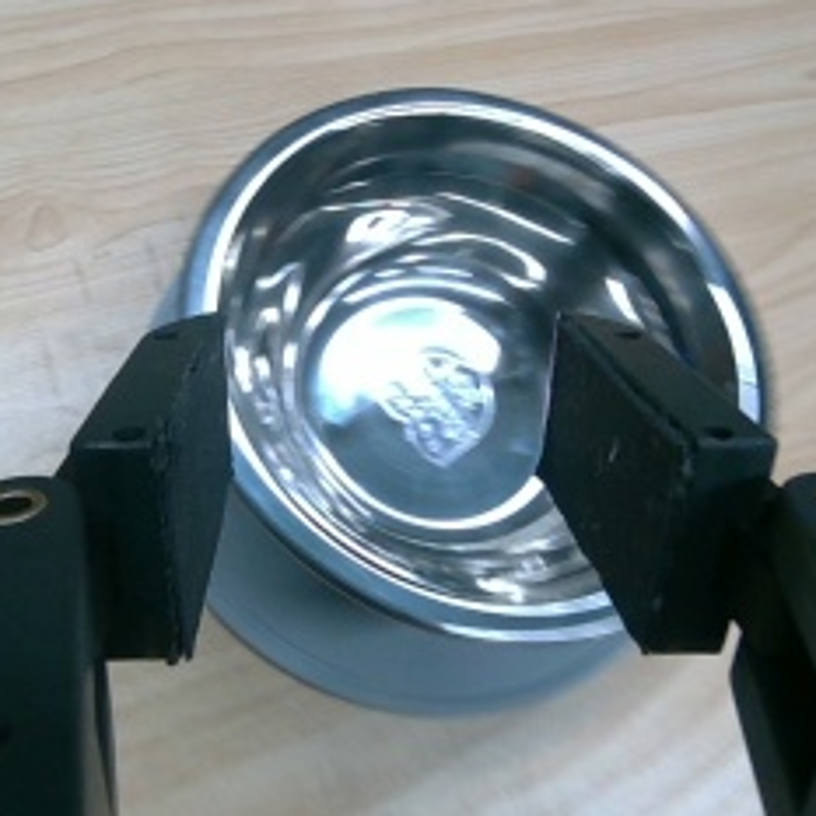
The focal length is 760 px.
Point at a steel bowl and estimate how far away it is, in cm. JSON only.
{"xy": [432, 218], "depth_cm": 21.4}
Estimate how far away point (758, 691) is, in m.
0.074
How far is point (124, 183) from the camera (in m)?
0.229
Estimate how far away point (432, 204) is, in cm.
21.1
